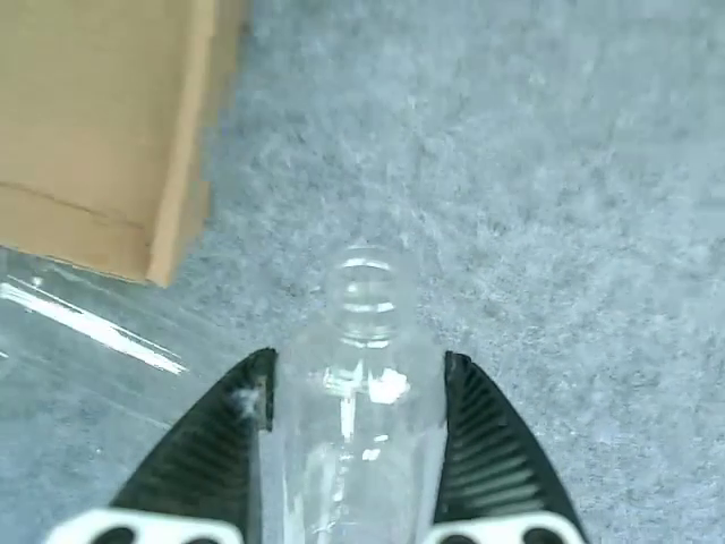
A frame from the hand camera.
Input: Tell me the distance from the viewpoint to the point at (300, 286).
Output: Roughly 20cm
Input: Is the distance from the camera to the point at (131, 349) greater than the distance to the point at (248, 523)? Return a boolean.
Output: True
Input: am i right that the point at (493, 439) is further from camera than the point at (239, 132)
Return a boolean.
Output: False
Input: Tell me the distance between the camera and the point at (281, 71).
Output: Roughly 17cm
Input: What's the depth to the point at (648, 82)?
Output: Roughly 18cm
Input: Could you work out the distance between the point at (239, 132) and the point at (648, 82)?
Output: Roughly 14cm
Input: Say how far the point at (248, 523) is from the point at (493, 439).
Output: Roughly 4cm
